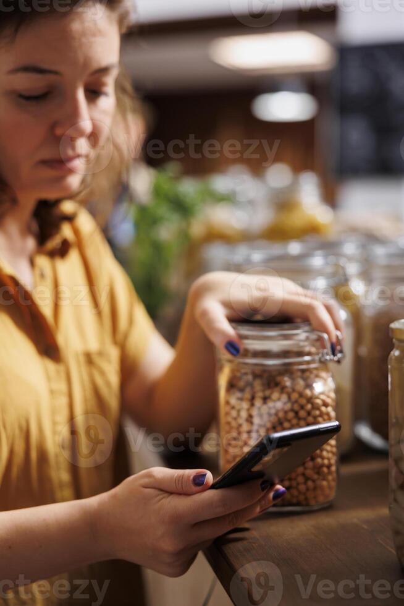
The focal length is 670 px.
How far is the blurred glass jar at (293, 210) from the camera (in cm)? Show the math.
Opposite edges: (266, 225), (332, 225)
Actual size ~ 12.9 cm
Size in the image = 332 - 266 = 66 px
Depth = focal length * actual size / size in the image = 670 * 12.9 / 66 = 131.0 cm
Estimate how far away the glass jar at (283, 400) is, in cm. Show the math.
Opposite edges: (286, 324), (280, 506)
Actual size ~ 17.3 cm
Size in the image = sqrt((286 - 280)**2 + (506 - 324)**2) = 182 px
Depth = focal length * actual size / size in the image = 670 * 17.3 / 182 = 63.7 cm
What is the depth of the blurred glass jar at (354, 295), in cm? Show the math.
Opposite edges: (315, 238), (362, 418)
Actual size ~ 24.7 cm
Size in the image = sqrt((362 - 315)**2 + (418 - 238)**2) = 186 px
Depth = focal length * actual size / size in the image = 670 * 24.7 / 186 = 89.0 cm
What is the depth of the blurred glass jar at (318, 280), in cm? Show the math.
Opposite edges: (241, 258), (351, 445)
Actual size ~ 26.2 cm
Size in the image = sqrt((351 - 241)**2 + (445 - 258)**2) = 217 px
Depth = focal length * actual size / size in the image = 670 * 26.2 / 217 = 80.9 cm
